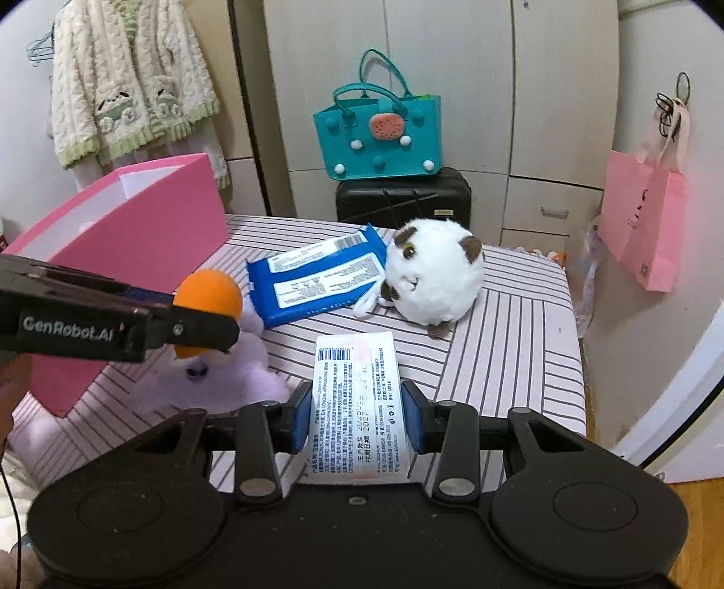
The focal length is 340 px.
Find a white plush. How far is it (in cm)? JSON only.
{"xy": [433, 287], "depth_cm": 20.3}
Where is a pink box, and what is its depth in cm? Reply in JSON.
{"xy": [144, 225], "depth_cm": 25.0}
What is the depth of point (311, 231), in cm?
36.3
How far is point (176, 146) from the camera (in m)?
0.94
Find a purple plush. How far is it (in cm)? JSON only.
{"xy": [215, 381], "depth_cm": 17.9}
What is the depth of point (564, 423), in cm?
17.0
